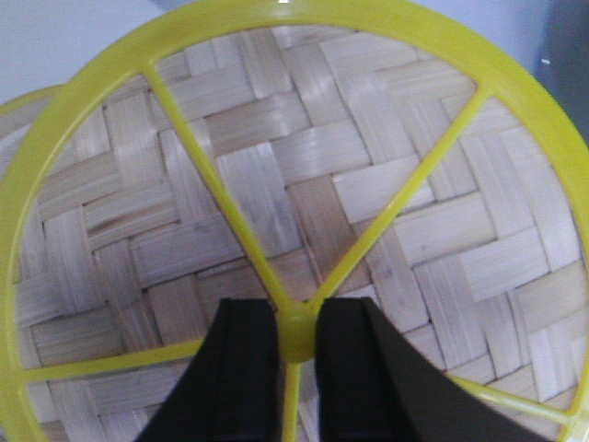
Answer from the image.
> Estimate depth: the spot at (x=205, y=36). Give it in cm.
14.6 centimetres
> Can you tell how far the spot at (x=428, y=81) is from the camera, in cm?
15.1 centimetres
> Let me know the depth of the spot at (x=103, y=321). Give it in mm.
130 millimetres
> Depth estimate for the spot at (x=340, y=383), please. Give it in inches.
3.4 inches
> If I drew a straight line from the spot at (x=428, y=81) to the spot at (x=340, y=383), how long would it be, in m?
0.106 metres
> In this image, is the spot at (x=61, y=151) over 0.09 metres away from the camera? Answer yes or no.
Yes
